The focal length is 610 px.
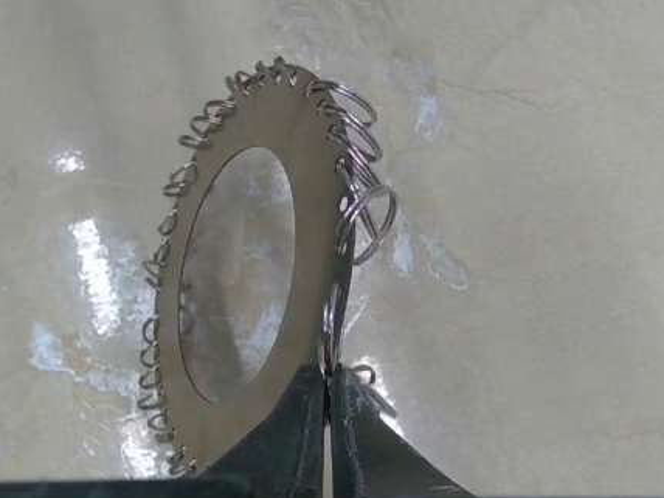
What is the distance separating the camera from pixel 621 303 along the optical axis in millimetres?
284

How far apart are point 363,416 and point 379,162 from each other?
205mm

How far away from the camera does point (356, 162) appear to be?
16.0 cm

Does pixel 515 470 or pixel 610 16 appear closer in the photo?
pixel 515 470

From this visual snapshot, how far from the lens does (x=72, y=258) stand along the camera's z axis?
28.4 cm

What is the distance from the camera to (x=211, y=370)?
0.896 ft

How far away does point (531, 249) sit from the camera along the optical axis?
0.290 m

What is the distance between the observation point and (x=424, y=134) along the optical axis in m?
0.304

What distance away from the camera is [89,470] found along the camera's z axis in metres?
0.259

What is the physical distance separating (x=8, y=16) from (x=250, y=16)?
122 mm

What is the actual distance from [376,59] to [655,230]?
16.0 centimetres

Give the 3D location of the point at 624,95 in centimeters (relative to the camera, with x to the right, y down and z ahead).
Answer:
(14.7, -7.7, 31.2)

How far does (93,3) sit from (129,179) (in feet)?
0.318

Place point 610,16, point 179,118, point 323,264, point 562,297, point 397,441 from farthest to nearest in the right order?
point 610,16, point 179,118, point 562,297, point 323,264, point 397,441

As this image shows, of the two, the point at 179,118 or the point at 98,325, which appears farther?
the point at 179,118

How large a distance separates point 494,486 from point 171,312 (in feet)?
0.522

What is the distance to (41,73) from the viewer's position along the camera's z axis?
0.309 m

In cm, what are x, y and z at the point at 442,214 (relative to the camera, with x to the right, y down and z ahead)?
(5.3, -1.6, 29.3)

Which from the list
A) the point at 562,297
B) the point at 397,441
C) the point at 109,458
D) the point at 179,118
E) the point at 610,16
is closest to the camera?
the point at 397,441

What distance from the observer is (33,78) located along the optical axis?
12.12 inches

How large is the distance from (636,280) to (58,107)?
0.291 m

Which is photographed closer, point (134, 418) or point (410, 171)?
point (134, 418)

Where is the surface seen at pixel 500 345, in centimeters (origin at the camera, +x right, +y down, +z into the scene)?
(7.7, 4.4, 27.7)
